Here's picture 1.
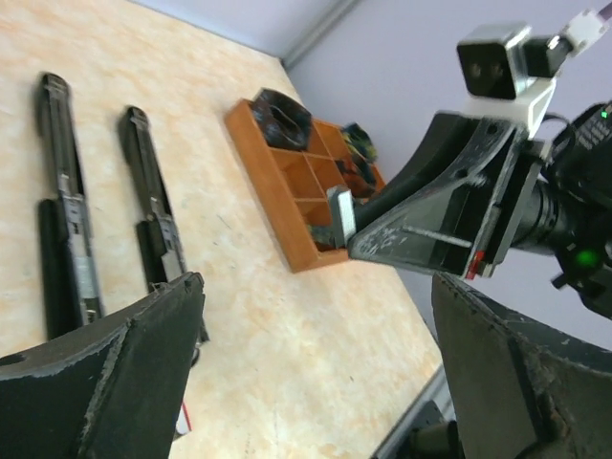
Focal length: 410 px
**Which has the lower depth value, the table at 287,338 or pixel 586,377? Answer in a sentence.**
Checking the table at 287,338 against pixel 586,377, the one with less depth is pixel 586,377.

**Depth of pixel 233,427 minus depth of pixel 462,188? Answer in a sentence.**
Taking pixel 462,188 as the reference, pixel 233,427 is farther away by 0.139 meters.

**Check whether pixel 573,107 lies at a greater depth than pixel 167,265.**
yes

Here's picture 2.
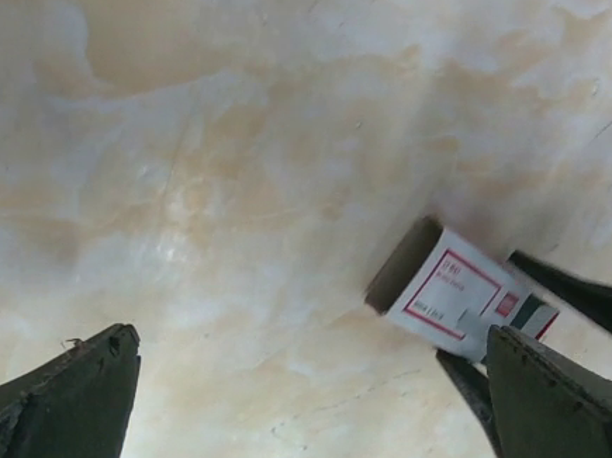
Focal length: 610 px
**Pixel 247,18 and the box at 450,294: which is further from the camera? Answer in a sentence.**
Of pixel 247,18 and the box at 450,294, the more remote from the camera is the box at 450,294.

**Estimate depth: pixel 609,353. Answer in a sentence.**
The photo places pixel 609,353 at a depth of 0.323 meters.

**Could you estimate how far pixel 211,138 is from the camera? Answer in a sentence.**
The depth at pixel 211,138 is 0.167 meters.

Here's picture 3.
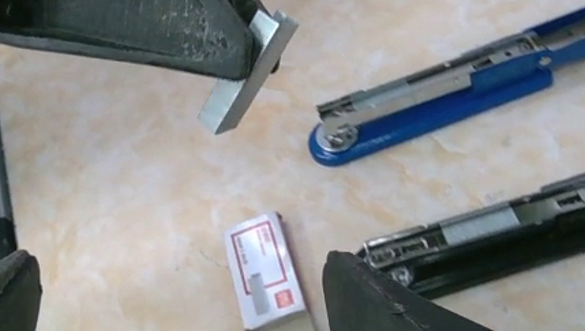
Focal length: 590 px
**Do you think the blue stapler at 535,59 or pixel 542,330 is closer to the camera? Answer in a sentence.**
Between pixel 542,330 and the blue stapler at 535,59, the nearer to the camera turns out to be pixel 542,330.

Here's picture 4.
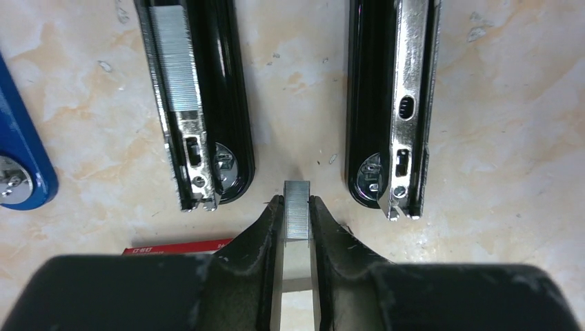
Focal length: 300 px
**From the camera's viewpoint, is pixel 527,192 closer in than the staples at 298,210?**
no

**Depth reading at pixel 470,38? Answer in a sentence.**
The range from the camera to pixel 470,38 is 0.132 meters.

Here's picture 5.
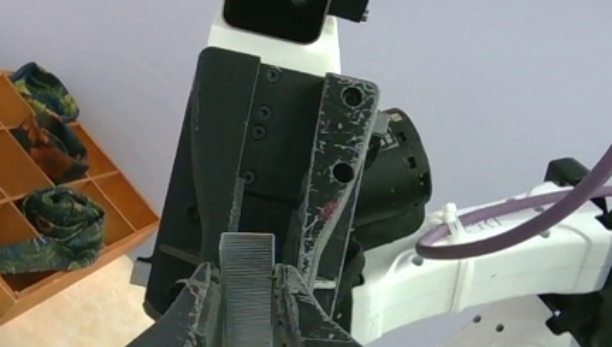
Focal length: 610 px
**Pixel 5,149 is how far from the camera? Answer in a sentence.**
In this image, the depth of pixel 5,149 is roughly 0.604 meters.

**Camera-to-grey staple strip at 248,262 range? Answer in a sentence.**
The grey staple strip at 248,262 sits 0.141 meters from the camera.

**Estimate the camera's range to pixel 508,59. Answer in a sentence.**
Along the camera's viewing axis, pixel 508,59 is 0.758 meters out.

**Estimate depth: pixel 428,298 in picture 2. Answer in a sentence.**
The estimated depth of pixel 428,298 in picture 2 from the camera is 0.219 meters.

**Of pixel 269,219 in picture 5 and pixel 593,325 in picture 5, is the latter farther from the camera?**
yes

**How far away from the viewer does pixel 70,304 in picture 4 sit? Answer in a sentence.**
Seen from the camera, pixel 70,304 in picture 4 lies at a depth of 0.030 meters.

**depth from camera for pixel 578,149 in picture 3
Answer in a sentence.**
Along the camera's viewing axis, pixel 578,149 in picture 3 is 0.362 meters out.

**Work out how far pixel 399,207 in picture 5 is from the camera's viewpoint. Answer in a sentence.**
Pixel 399,207 in picture 5 is at a depth of 0.328 meters.

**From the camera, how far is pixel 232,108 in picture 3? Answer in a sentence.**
From where the picture was taken, pixel 232,108 in picture 3 is about 0.165 meters away.

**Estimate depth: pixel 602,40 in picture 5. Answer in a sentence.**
From where the picture was taken, pixel 602,40 in picture 5 is about 0.748 meters away.

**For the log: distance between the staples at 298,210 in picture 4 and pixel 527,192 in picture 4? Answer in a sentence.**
In the real scene, the staples at 298,210 in picture 4 and pixel 527,192 in picture 4 are separated by 0.132 meters, point to point.

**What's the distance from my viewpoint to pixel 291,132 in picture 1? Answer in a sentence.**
The camera sees pixel 291,132 in picture 1 at a depth of 0.646 meters.

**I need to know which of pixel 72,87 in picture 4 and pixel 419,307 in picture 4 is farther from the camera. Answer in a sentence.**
Looking at pixel 72,87 in picture 4 and pixel 419,307 in picture 4, the one further back is pixel 72,87 in picture 4.

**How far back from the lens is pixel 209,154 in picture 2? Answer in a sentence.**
Looking through the camera, pixel 209,154 in picture 2 is about 0.168 meters away.

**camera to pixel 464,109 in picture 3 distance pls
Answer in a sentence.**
Looking through the camera, pixel 464,109 in picture 3 is about 0.390 meters away.

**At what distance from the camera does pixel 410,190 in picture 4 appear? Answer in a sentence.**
The depth of pixel 410,190 in picture 4 is 0.130 meters.

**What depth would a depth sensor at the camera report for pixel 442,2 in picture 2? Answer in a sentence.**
In camera coordinates, pixel 442,2 in picture 2 has a depth of 0.181 meters.

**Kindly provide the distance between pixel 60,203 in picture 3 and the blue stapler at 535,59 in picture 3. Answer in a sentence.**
The direct distance between pixel 60,203 in picture 3 and the blue stapler at 535,59 in picture 3 works out to 0.350 meters.

